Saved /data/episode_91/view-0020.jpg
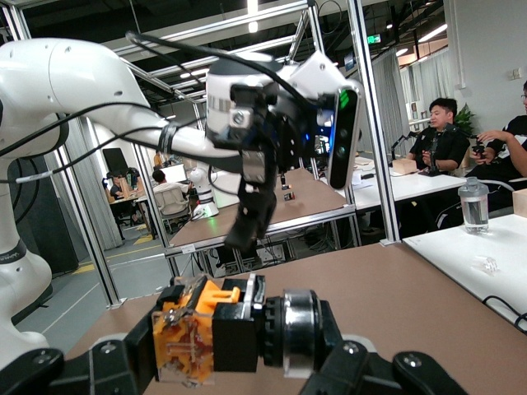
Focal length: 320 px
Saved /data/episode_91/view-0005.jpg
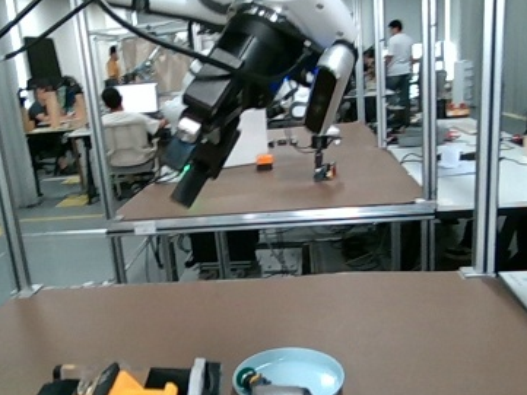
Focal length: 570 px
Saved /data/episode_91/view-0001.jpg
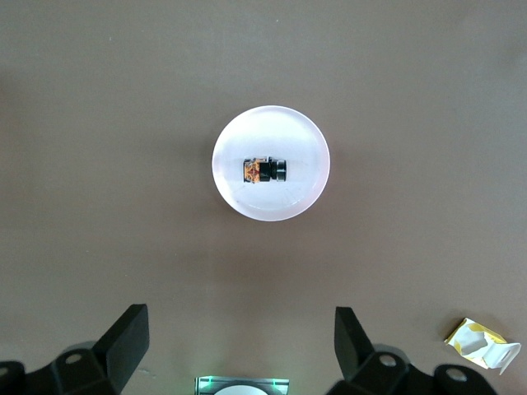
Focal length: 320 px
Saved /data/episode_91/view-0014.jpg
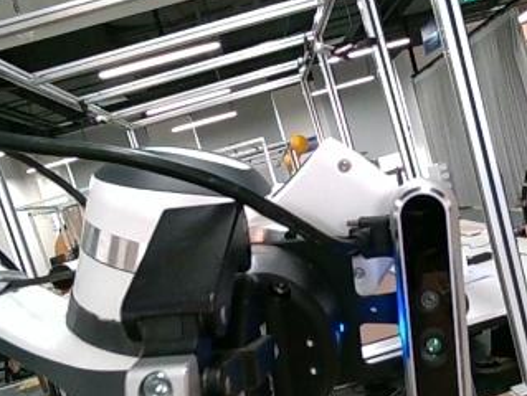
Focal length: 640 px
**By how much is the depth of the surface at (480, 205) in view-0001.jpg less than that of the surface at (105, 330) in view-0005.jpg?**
24.7 inches

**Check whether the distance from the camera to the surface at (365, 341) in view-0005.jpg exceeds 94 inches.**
No

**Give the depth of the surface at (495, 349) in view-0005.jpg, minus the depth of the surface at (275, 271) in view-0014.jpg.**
30.2 inches

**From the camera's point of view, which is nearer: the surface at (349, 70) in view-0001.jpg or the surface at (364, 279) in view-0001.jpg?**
The surface at (349, 70) in view-0001.jpg

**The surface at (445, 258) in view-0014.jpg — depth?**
Approximately 9.0 inches

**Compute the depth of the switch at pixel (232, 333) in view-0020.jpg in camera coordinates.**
Approximately 4.7 inches

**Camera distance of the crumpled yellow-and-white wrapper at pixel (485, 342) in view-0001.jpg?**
Approximately 24.5 inches

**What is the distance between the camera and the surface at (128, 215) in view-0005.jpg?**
Approximately 83.2 inches

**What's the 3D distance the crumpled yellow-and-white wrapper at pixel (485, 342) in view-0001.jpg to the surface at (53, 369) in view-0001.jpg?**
Approximately 29.8 inches

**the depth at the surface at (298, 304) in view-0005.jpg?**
Approximately 49.5 inches

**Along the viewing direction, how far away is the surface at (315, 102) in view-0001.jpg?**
Approximately 19.3 inches

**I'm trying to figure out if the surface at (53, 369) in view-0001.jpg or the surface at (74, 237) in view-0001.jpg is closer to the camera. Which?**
The surface at (53, 369) in view-0001.jpg

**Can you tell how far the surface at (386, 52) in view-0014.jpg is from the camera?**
Approximately 74.5 inches

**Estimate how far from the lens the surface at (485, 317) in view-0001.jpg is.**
Approximately 24.7 inches

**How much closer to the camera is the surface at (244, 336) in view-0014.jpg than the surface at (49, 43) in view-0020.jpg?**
8.5 inches

